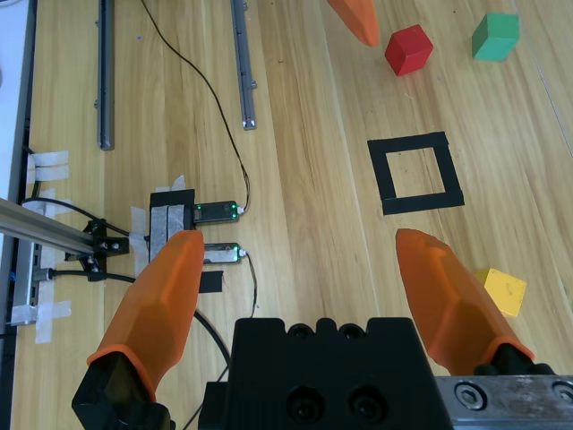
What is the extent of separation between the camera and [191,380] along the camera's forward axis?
15.14 inches

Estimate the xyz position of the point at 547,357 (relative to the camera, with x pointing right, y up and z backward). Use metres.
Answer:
(0.288, -0.149, -0.383)

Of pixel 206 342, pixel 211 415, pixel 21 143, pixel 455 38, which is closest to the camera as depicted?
pixel 211 415

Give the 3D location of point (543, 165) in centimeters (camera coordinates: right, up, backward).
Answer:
(32.8, 7.3, -44.2)

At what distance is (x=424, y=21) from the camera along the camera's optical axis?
0.504 meters

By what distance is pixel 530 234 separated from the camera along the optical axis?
0.419 metres

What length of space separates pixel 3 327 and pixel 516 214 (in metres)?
0.621

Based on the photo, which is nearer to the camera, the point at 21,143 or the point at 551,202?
the point at 551,202

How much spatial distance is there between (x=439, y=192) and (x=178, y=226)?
320 mm

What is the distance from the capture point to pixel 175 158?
454 millimetres

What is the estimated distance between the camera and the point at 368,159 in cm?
44.9

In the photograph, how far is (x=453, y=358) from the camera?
106mm

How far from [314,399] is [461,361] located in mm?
59

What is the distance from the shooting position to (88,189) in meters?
0.444

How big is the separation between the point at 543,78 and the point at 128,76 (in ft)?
1.884

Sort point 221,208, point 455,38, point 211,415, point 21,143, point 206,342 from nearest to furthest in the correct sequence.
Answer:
point 211,415, point 206,342, point 221,208, point 21,143, point 455,38

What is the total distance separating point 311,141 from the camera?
45.6 cm

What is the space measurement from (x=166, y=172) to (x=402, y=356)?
425mm

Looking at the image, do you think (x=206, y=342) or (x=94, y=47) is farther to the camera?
(x=94, y=47)

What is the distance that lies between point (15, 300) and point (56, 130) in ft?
0.734

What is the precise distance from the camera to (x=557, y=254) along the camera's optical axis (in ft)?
1.352

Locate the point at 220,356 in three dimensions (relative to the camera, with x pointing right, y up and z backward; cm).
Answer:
(-7.3, -14.9, -38.9)

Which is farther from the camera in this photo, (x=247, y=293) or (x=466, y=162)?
(x=466, y=162)
